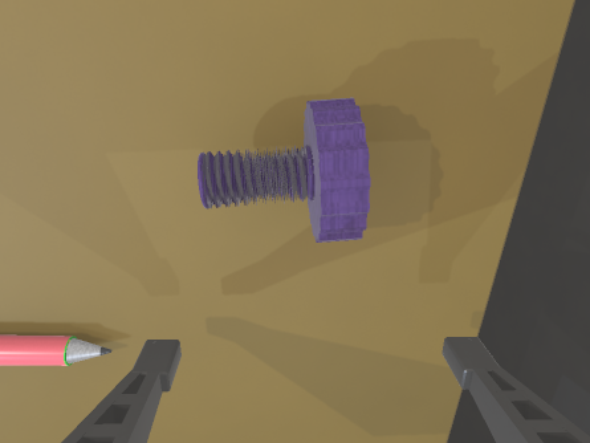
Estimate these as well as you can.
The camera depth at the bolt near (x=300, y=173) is 10 cm.
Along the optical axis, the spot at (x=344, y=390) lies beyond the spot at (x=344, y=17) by 5 cm.
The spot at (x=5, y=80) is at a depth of 11 cm.
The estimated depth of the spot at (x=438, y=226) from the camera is 14 cm.
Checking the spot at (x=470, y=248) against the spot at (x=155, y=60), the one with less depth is the spot at (x=155, y=60).
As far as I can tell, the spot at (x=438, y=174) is 13 cm from the camera.
